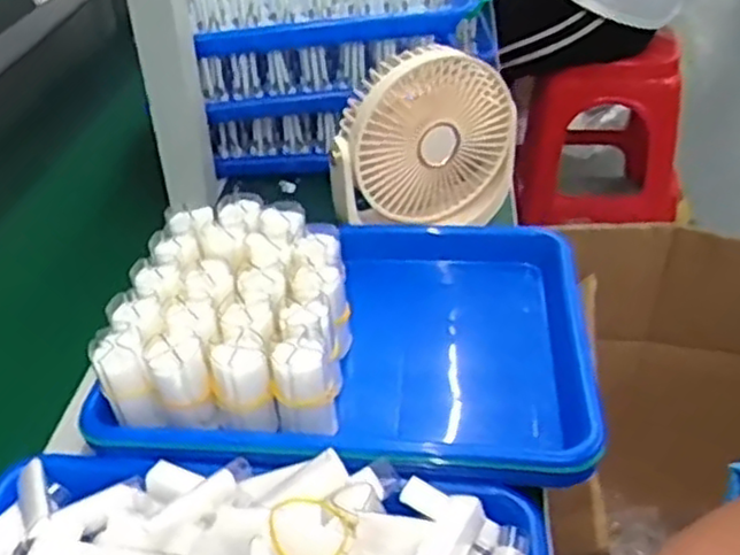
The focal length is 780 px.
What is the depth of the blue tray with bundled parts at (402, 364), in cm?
56.0
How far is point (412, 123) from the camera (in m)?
0.635
